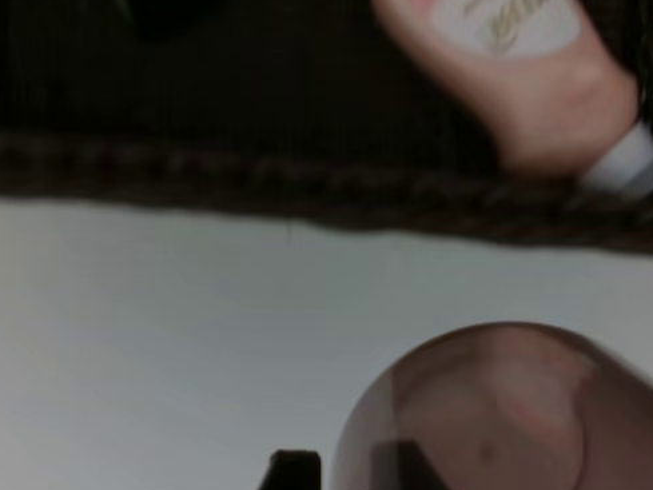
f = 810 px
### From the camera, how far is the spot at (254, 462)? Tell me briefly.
27.5 cm, roughly.

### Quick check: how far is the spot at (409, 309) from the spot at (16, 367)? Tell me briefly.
That's roughly 13.4 cm.

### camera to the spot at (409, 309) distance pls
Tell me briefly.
Looks like 28.8 cm.

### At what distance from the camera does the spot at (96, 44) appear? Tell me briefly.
About 28.8 cm.

